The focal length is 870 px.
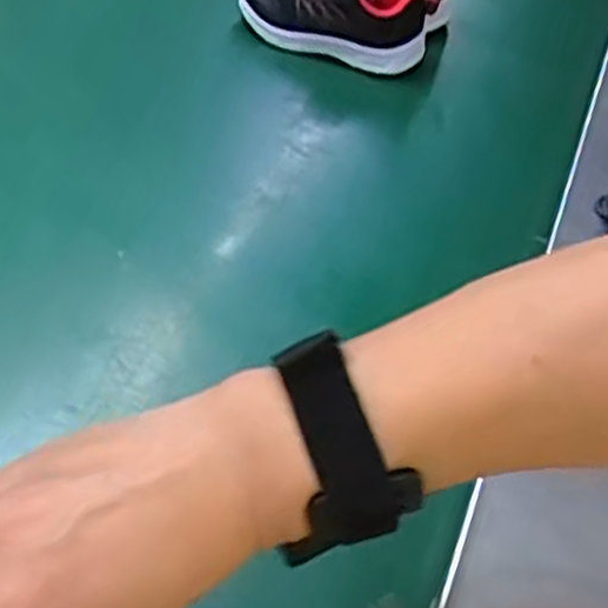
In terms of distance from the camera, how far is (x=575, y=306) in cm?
25.8

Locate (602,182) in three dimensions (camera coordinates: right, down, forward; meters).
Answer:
(0.194, -0.079, 0.563)

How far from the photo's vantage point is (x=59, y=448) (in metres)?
0.276

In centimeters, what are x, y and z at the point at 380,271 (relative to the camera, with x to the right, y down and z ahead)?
(4.5, -1.9, 51.1)

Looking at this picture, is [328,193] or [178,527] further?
[328,193]

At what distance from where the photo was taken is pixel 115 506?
0.250 meters

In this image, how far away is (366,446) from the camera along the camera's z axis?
0.837 ft

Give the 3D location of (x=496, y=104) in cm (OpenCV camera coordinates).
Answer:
(15.7, -16.3, 70.4)

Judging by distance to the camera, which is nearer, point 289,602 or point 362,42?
point 289,602

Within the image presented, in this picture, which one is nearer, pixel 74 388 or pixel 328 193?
pixel 74 388

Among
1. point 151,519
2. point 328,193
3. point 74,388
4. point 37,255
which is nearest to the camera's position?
point 151,519

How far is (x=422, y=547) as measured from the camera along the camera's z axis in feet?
1.185

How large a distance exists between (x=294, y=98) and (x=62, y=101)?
0.169m

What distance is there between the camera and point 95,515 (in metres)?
0.249

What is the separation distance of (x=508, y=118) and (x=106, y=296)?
37.8cm

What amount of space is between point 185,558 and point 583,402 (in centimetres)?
12.5

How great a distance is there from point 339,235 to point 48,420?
200mm

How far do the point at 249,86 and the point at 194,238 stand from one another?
0.183m

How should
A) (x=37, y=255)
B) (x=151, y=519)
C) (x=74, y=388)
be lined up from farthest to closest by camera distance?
1. (x=37, y=255)
2. (x=74, y=388)
3. (x=151, y=519)

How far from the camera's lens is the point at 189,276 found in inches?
20.02

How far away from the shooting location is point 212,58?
2.190ft

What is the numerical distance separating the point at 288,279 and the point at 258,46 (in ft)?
0.862

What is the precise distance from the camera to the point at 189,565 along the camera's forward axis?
0.256m
